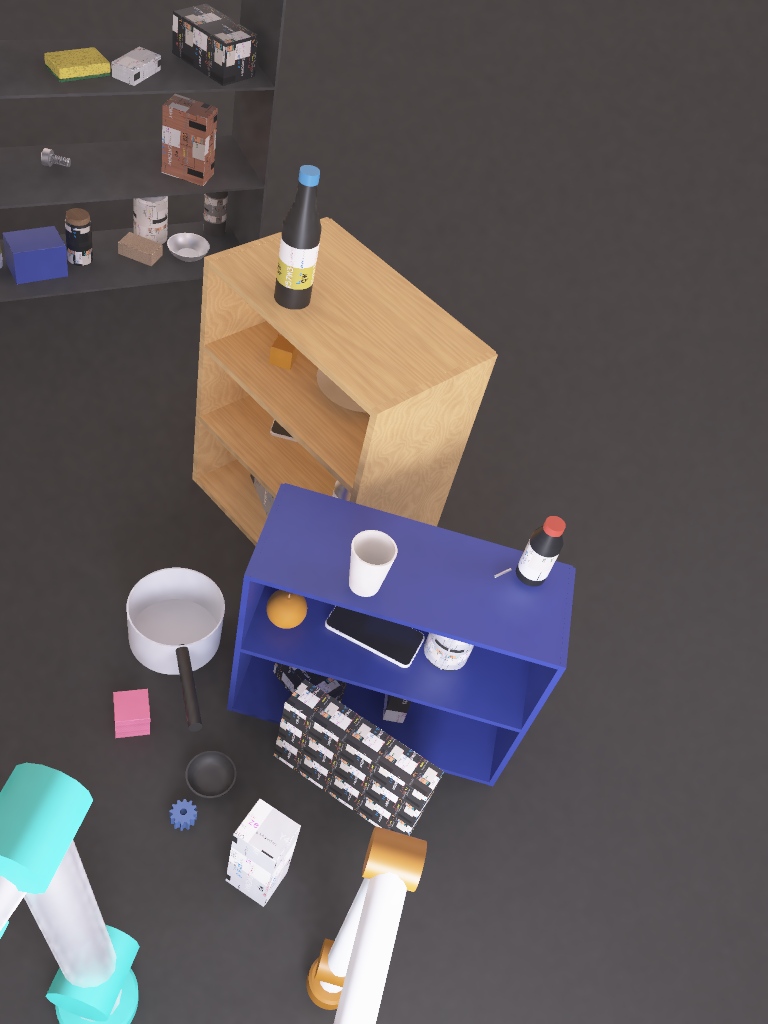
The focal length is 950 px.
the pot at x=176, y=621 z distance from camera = 1.77 m
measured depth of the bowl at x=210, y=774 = 1.59 m
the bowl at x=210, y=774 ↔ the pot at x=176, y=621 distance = 0.31 m
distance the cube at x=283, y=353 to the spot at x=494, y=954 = 1.06 m
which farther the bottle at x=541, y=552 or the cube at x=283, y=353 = the cube
